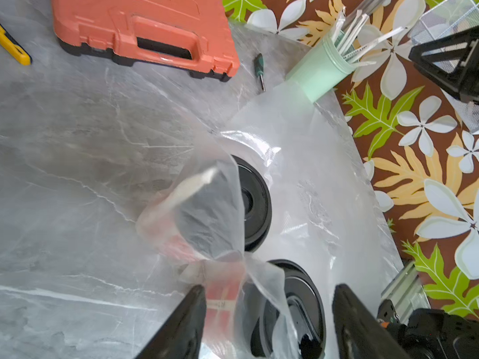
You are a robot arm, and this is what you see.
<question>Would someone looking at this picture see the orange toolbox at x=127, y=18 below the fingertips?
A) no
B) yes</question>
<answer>A</answer>
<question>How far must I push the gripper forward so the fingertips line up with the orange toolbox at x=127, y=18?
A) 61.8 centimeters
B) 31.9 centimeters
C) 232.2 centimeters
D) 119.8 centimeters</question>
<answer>B</answer>
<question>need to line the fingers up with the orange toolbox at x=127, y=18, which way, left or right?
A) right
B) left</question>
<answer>B</answer>
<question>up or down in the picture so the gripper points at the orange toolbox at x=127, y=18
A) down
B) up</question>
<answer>B</answer>
